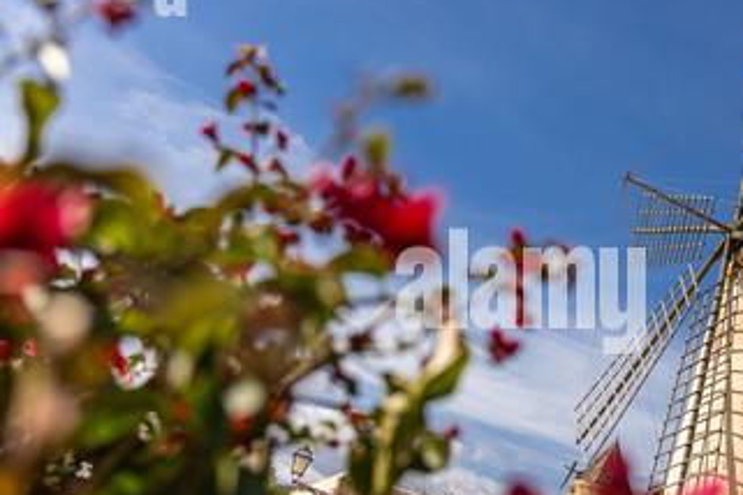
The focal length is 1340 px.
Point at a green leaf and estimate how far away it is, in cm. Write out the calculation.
Pixel: (35, 114)
Endpoints: (28, 163), (40, 84)
Span in the image = √((40 - 28)² + (163 - 84)²) = 80 px
Physical span ≈ 3.0 cm
Depth = focal length · physical span / span in the image = 1340 · 3.0 / 80 = 50.2 cm
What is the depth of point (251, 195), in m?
0.563
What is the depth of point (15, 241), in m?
0.417
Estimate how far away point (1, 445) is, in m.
0.497
